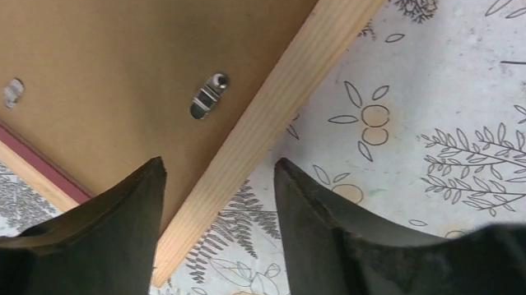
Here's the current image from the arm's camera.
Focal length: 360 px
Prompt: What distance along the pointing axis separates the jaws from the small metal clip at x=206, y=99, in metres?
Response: 0.021 m

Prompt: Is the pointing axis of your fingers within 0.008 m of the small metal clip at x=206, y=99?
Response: no

